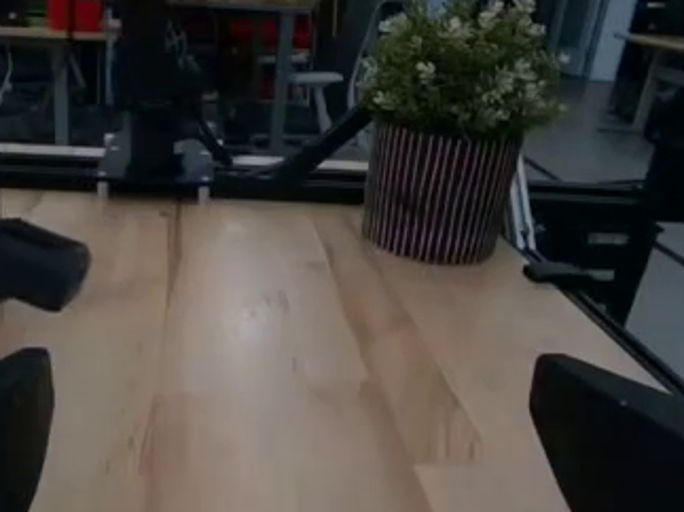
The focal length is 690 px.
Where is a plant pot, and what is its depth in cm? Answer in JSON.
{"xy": [441, 176], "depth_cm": 57.8}
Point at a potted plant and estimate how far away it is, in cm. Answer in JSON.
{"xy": [460, 75], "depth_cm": 54.6}
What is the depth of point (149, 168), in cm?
73.1
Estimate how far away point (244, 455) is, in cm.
35.4
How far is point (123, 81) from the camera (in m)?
0.681
